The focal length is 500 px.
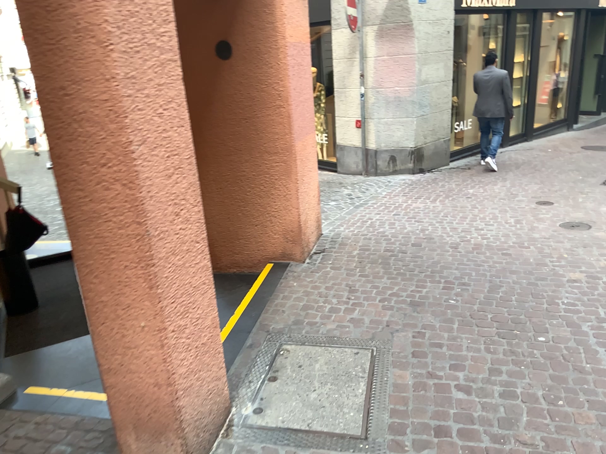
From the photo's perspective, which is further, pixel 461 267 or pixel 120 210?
pixel 461 267

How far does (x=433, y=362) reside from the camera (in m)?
2.71

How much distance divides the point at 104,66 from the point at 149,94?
169mm

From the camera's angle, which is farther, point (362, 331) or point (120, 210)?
point (362, 331)

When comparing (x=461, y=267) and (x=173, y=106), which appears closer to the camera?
(x=173, y=106)

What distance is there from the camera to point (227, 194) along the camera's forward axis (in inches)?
167

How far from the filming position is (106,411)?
239cm

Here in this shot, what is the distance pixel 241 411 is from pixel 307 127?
2625 mm

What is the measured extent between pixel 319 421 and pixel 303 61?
2850 millimetres

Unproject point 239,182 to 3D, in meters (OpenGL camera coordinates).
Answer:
(-0.49, 0.38, -4.19)

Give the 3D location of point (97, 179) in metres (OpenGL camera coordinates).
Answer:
(-0.66, 0.16, -1.65)

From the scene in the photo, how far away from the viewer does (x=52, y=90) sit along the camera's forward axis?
62.1 inches

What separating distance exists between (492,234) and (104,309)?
397 centimetres

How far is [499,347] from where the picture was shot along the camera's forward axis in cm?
282

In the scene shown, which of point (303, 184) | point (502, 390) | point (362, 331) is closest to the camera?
point (502, 390)

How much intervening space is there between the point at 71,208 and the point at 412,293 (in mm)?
2513

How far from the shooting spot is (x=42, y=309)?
3984 millimetres

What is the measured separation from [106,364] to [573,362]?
7.59ft

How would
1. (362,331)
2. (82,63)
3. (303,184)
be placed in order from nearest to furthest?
1. (82,63)
2. (362,331)
3. (303,184)

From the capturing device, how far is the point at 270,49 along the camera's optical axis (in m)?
3.76

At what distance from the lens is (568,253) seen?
430 centimetres

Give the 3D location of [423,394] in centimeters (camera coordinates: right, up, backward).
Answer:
(61, -81, -243)

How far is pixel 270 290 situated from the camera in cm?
372
